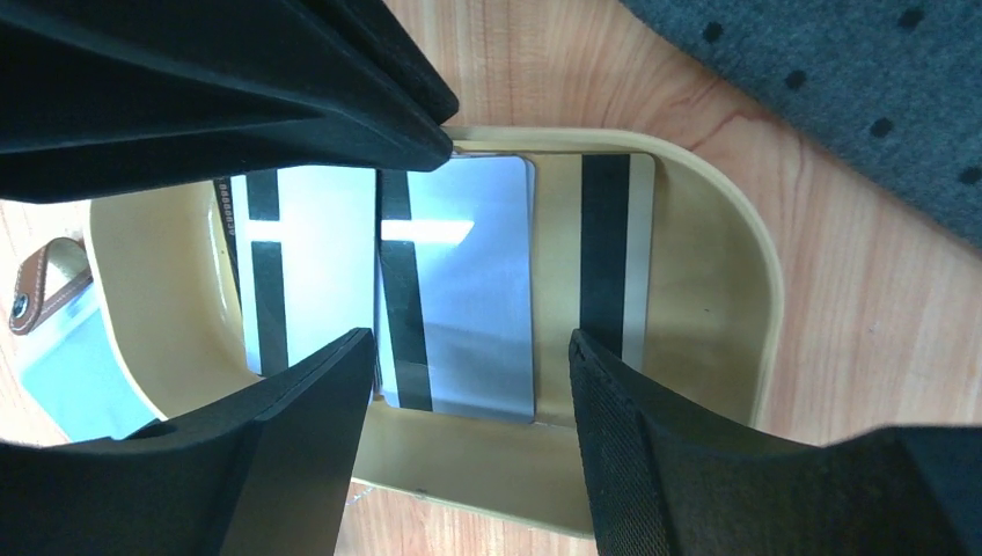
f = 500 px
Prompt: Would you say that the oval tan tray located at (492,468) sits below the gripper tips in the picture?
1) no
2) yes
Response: 2

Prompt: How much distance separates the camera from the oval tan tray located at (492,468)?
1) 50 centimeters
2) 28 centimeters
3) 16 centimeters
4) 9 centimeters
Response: 3

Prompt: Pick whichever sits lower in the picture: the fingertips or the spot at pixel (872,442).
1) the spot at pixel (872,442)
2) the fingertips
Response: 1

